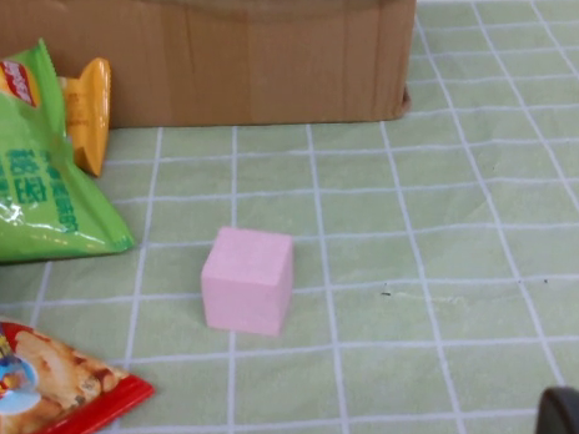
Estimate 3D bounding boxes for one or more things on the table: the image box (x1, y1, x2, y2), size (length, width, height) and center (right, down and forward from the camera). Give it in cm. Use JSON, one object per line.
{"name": "pink cube", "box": [201, 227, 293, 335], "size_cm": [4.0, 3.5, 3.6], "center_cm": [-1.9, 3.4, 36.9]}

